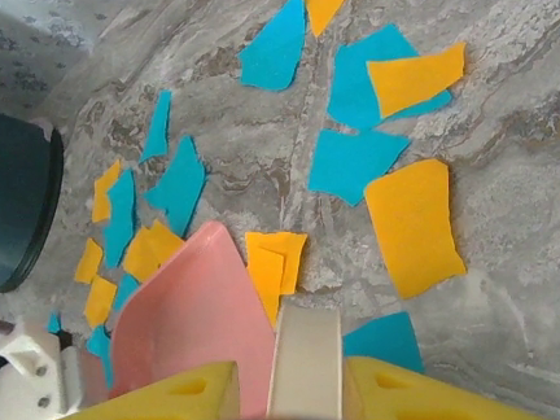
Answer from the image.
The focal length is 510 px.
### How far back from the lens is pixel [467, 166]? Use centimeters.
About 24.5 cm

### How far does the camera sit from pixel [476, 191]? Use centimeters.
About 23.9 cm

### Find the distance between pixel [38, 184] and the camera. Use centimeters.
About 61.4 cm

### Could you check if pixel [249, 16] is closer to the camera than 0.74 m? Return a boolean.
True

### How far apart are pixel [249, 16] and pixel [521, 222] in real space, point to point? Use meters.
About 0.288 m

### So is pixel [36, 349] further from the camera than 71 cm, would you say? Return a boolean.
False

